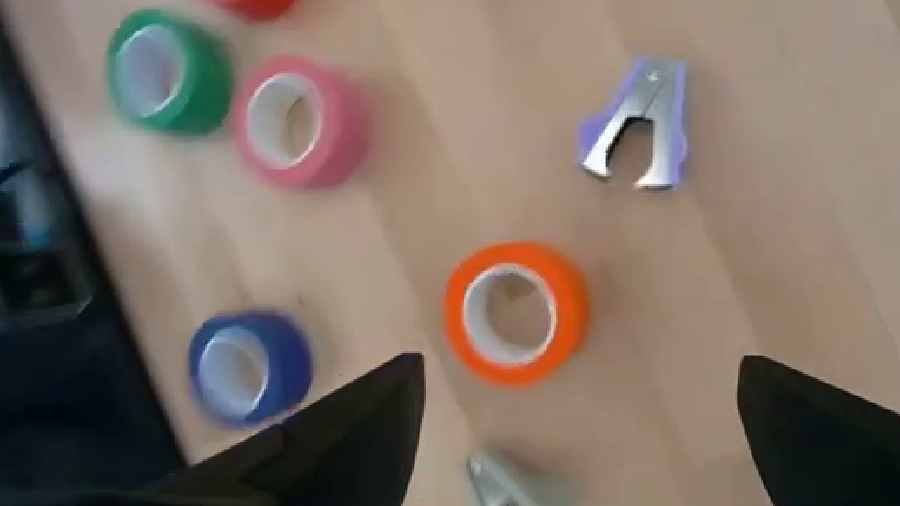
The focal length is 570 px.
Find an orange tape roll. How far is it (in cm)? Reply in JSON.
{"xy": [511, 364], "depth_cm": 24.2}
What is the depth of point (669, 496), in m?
0.249
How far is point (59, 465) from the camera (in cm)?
33.0
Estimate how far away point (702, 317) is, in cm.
23.8
